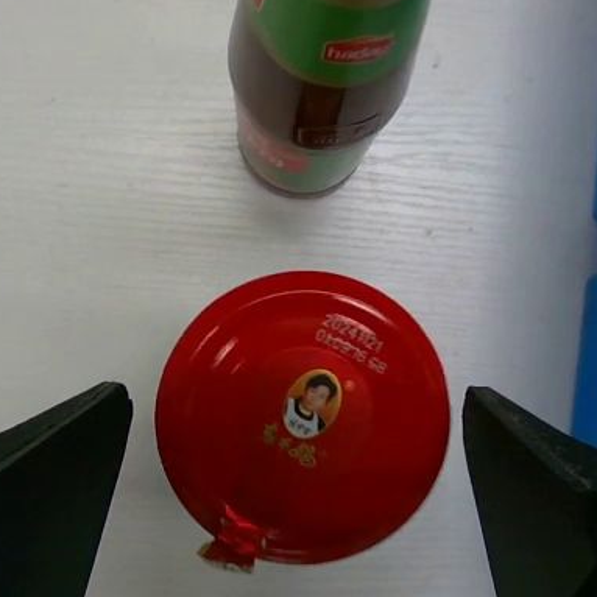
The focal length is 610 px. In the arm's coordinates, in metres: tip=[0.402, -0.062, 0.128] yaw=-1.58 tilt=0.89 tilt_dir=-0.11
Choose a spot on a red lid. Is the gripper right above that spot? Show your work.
Red lid: pixel (303, 409)
Where the gripper would land: (292, 398)
Offset right in the image: about 0.001 m
Offset up in the image: about 0.000 m
Image right, in the arm's axes = (cos(yaw), sin(yaw)) = (cos(-1.58), sin(-1.58)) = (-0.009, -1.000)
Image up, in the arm's axes = (-sin(yaw), cos(yaw)) = (1.000, -0.009)
Move = offset right * image right + offset up * image up = 0.001 * (-0.009, -1.000) + 0.000 * (1.000, -0.009) = (0.000, -0.001) m
Goal = tip + move = (0.402, -0.062) + (0.000, -0.001) = (0.402, -0.063) m
Distance to move = sqrt(0.000^2 + (-0.001)^2) = 0.001 m
Lined up (within 0.02 m)? 0.001 < 0.02, so yes
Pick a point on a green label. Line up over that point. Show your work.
Green label: pixel (334, 39)
Where the gripper would land: (292, 398)
Offset right in the image: about 0.005 m
Offset up in the image: about 0.074 m
Image right, in the arm's axes = (cos(yaw), sin(yaw)) = (cos(-1.58), sin(-1.58)) = (-0.009, -1.000)
Image up, in the arm's axes = (-sin(yaw), cos(yaw)) = (1.000, -0.009)
Move = offset right * image right + offset up * image up = 0.005 * (-0.009, -1.000) + 0.074 * (1.000, -0.009) = (0.074, -0.006) m
Goal = tip + move = (0.402, -0.062) + (0.074, -0.006) = (0.476, -0.068) m
Distance to move = sqrt(0.074^2 + (-0.006)^2) = 0.074 m
Lined up before the move (within 0.02 m)? 0.074 >= 0.02, so no
